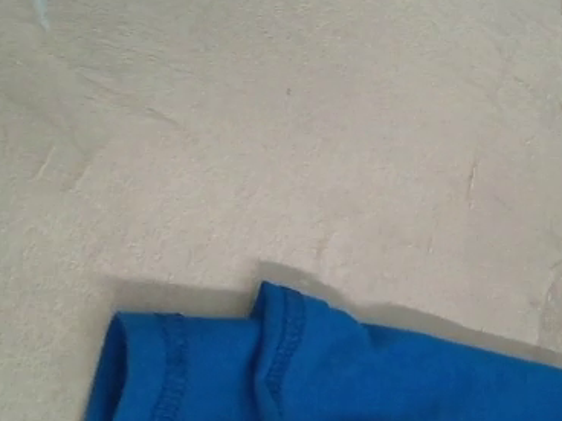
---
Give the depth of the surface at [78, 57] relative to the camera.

roughly 17.1 cm

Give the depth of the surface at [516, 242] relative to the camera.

roughly 25.3 cm

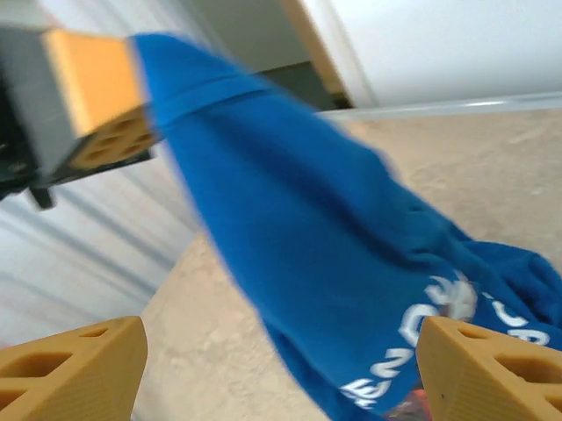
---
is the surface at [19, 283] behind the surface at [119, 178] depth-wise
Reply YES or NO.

NO

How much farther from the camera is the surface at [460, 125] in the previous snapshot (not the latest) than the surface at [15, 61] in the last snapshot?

11.3 cm

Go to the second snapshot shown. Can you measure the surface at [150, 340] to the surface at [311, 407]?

roughly 38.7 cm

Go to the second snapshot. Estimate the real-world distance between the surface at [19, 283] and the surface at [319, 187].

roughly 73.1 cm

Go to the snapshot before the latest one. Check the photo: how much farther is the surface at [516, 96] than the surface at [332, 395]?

roughly 5.1 cm

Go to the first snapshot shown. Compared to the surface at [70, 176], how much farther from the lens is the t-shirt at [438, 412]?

roughly 5.1 cm

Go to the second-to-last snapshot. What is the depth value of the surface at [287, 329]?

roughly 18.9 cm

